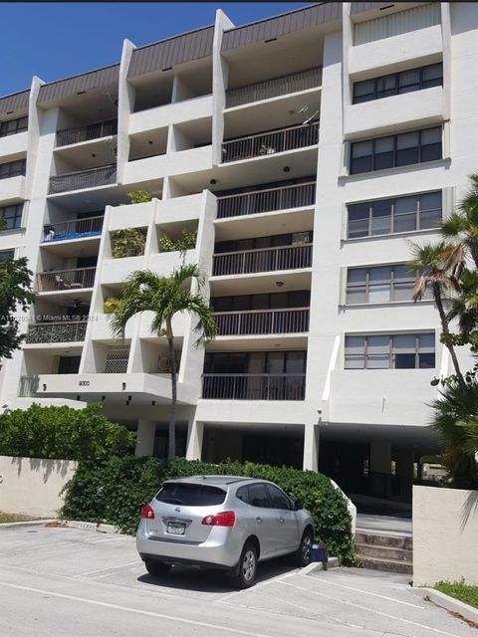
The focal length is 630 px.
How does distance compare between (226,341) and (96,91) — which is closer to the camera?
(226,341)

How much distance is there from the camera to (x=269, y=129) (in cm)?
2998

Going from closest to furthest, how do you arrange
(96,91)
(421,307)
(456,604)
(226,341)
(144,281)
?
(456,604), (144,281), (421,307), (226,341), (96,91)

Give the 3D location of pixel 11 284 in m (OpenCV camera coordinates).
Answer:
(-8.37, -1.26, 23.30)

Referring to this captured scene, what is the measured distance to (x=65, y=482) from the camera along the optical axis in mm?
18094

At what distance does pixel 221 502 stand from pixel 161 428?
22.2 m

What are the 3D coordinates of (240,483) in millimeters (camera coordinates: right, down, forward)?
(27, 2971, 11422)

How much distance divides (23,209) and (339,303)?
1842cm

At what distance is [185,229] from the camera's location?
28719 mm

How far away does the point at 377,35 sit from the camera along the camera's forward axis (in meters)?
25.5

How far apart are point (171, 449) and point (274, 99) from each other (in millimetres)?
16778

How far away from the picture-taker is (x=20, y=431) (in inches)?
755

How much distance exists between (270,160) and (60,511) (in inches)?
671

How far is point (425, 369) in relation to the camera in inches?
827

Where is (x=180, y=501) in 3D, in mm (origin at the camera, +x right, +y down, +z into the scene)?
(-988, 3100, 10750)

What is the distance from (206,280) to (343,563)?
1498cm

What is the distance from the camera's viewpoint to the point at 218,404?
84.5ft

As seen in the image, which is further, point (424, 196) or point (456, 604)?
point (424, 196)

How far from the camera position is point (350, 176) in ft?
83.1

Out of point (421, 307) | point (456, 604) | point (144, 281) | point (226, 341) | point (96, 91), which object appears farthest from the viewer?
point (96, 91)

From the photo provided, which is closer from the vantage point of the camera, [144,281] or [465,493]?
[465,493]

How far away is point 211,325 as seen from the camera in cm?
1852

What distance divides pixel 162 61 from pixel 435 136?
539 inches
